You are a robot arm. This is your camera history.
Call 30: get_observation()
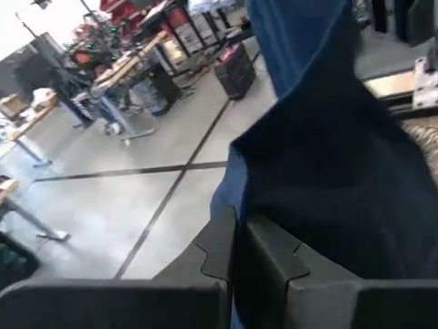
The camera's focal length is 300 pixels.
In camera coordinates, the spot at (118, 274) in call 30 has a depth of 2.25 m.
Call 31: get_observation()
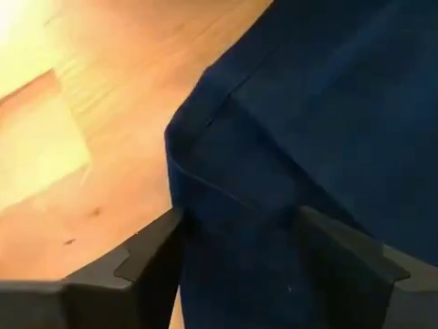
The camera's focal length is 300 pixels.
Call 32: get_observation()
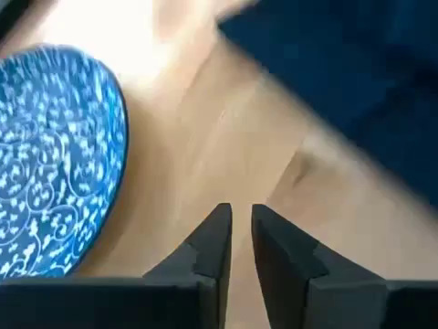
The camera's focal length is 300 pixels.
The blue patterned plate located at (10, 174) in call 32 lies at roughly 0.22 m from the camera.
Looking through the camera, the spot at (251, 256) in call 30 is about 0.09 m away.
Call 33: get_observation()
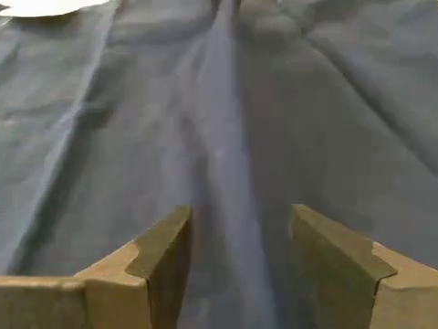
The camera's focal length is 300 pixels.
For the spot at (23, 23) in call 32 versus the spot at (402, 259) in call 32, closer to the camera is the spot at (402, 259) in call 32.
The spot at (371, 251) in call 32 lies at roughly 0.15 m from the camera.
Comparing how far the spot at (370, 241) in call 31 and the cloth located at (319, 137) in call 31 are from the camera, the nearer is the spot at (370, 241) in call 31.
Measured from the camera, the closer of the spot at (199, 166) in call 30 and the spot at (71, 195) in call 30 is the spot at (199, 166) in call 30.
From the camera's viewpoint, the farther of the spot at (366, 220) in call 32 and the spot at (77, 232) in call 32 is the spot at (77, 232) in call 32.
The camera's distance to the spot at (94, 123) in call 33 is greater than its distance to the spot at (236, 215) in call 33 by 0.03 m.
